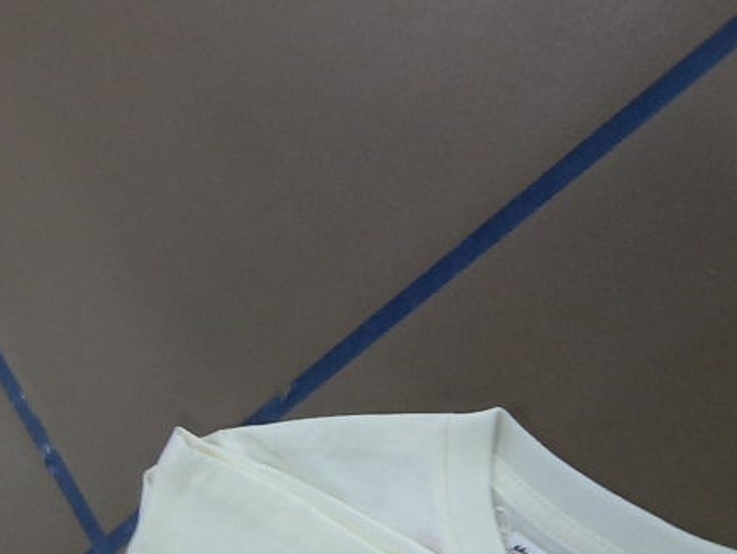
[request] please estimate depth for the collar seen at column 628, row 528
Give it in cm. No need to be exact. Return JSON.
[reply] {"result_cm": 29}
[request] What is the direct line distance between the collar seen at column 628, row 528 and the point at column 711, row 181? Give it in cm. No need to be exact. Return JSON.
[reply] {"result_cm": 14}
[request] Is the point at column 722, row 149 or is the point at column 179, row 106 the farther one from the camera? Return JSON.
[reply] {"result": "point at column 179, row 106"}
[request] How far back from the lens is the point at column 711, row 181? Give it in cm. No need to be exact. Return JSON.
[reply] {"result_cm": 29}
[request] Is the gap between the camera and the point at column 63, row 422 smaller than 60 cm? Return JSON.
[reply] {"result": true}
